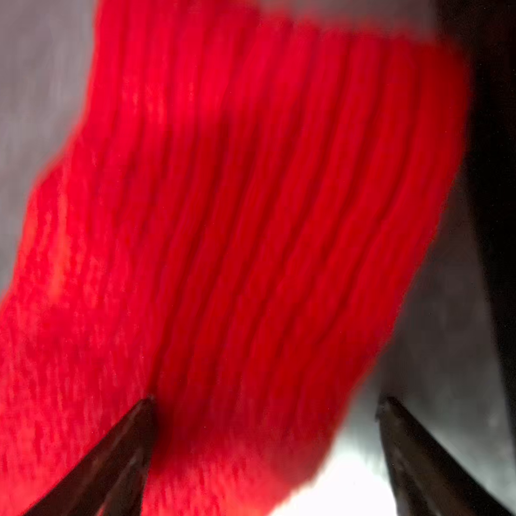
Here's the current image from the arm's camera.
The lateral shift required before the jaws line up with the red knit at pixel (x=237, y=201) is 1.0 cm left.
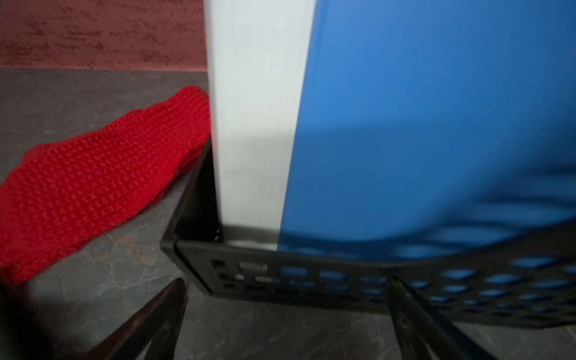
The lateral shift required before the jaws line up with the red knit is 17.4 cm left.
